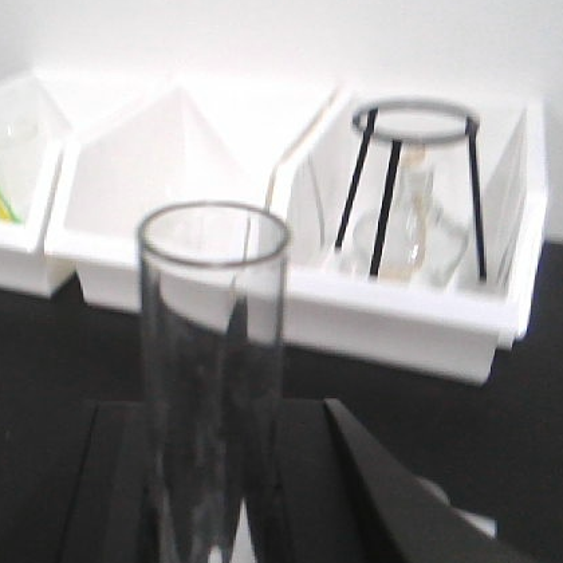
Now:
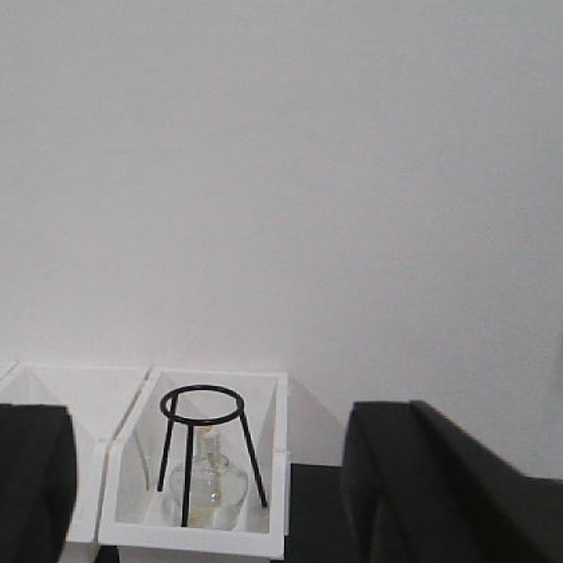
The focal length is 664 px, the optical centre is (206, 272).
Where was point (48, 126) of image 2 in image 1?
out of view
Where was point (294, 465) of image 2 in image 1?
hidden
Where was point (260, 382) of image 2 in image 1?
[498, 112]
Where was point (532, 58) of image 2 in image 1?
out of view
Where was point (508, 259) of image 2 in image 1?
out of view
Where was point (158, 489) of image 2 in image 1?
[337, 245]
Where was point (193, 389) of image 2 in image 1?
[400, 108]
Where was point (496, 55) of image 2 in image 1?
out of view
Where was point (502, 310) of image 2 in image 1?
out of view
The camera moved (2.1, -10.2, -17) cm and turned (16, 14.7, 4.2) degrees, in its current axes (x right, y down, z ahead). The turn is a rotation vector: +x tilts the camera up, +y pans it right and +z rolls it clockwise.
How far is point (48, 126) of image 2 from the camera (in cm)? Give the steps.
In image 1: out of view, so can't triangulate
Depth by eye ≈ 71.2 cm
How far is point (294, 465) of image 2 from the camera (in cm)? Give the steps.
In image 1: hidden, so can't triangulate
Depth by eye ≈ 77.4 cm
